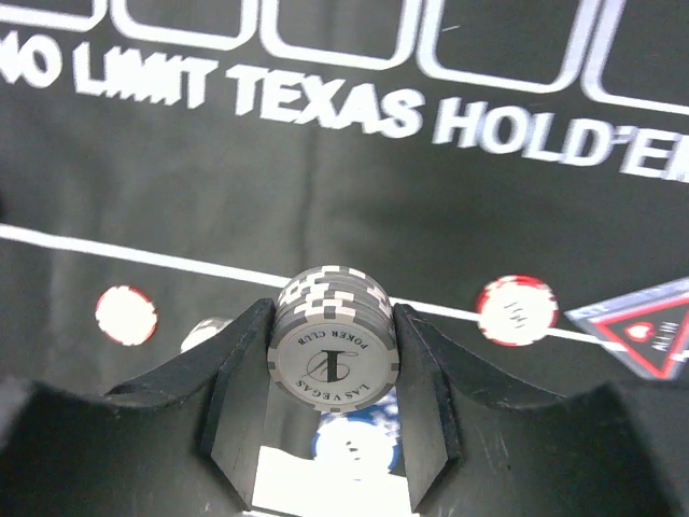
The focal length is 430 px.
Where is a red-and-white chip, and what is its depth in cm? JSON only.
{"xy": [515, 306], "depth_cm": 23.4}
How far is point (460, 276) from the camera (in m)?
0.239
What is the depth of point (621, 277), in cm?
22.7
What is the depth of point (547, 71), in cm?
20.0
